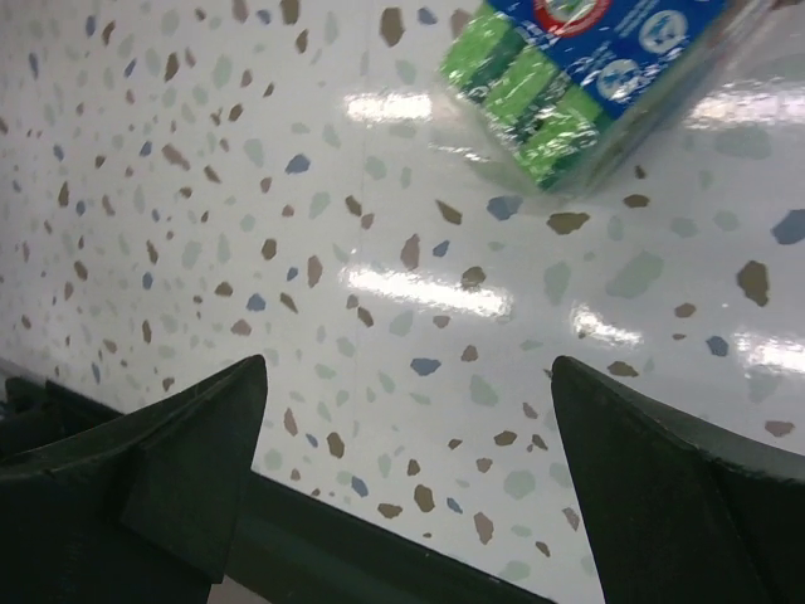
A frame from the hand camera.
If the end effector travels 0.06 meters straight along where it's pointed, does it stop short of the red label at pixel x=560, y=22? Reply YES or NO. YES.
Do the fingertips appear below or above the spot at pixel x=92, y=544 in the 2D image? In the 2D image, the fingertips are above the spot at pixel x=92, y=544.
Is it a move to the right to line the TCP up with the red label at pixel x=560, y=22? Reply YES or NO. YES.
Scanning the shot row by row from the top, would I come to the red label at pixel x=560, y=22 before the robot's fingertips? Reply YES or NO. YES.
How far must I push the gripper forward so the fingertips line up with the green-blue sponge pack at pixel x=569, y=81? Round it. 3 inches more.
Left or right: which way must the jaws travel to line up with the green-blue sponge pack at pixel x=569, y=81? That's right.
